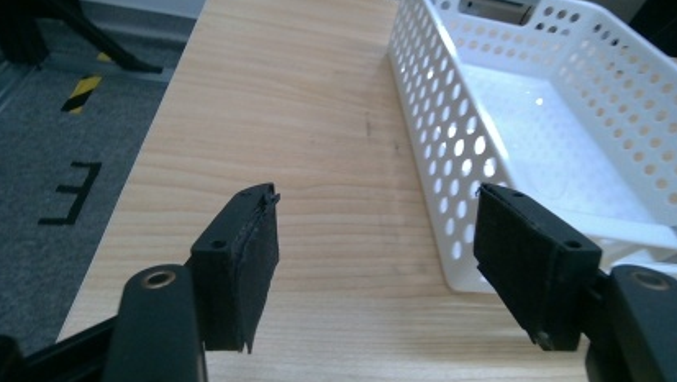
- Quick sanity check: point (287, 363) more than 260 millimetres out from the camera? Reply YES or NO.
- NO
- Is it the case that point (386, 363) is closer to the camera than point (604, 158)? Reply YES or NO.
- YES
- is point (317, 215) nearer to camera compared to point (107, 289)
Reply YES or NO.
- NO
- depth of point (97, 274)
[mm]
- 162 millimetres
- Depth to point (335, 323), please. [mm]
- 170 millimetres
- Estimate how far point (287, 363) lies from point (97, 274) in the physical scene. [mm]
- 96 millimetres
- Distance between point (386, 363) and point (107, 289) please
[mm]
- 130 millimetres
